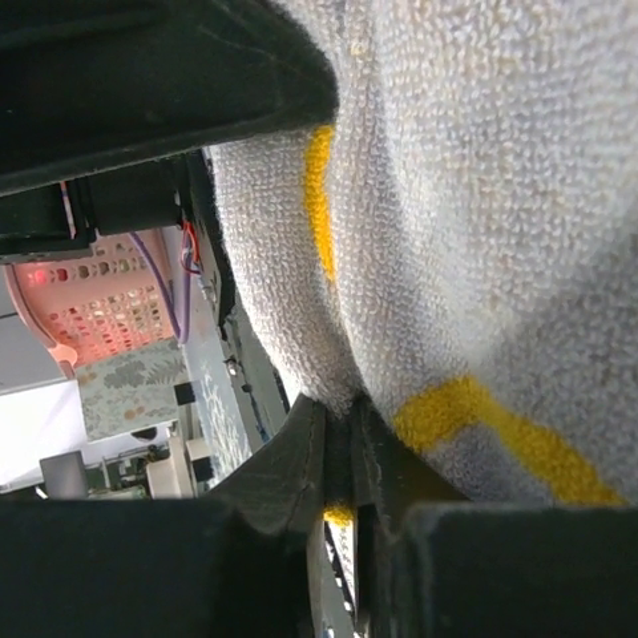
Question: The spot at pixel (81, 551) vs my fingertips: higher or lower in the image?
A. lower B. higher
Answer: A

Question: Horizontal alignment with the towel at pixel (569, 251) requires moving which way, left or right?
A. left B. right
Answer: B

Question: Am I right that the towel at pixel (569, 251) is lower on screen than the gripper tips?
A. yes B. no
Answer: B

